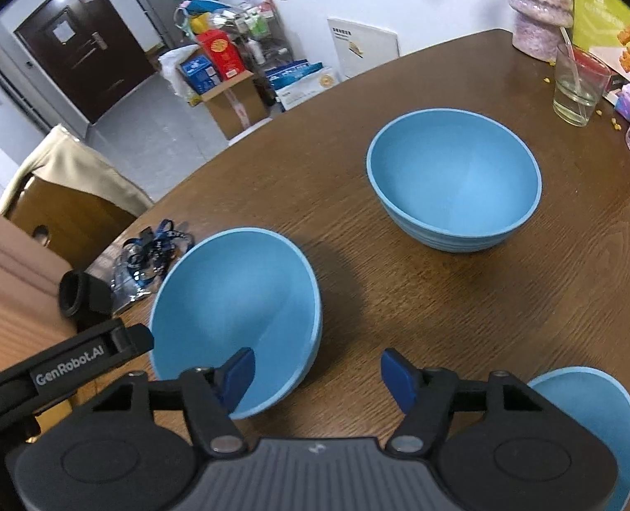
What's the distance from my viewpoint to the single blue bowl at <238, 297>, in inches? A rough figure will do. 11 inches.
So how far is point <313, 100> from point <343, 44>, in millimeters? 981 millimeters.
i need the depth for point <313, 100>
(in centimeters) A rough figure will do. 43 centimeters.
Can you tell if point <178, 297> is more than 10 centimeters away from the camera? Yes.
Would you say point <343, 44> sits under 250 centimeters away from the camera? Yes.
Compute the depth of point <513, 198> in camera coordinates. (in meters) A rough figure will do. 0.23 meters.
